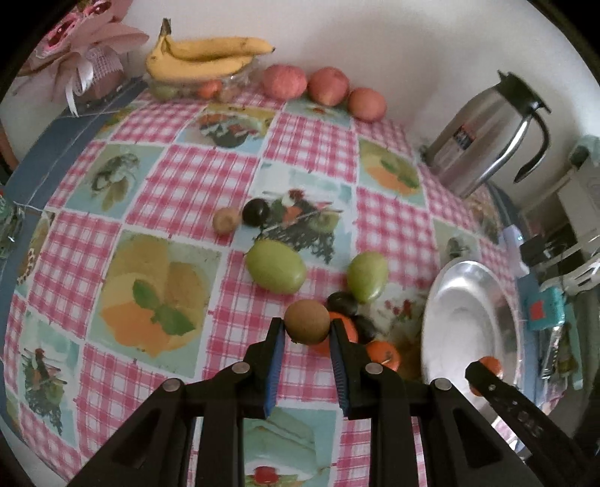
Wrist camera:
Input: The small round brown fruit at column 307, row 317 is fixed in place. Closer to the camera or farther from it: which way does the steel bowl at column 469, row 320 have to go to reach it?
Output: closer
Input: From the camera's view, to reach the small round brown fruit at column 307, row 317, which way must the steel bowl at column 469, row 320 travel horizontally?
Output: left
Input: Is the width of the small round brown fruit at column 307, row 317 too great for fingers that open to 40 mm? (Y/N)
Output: N
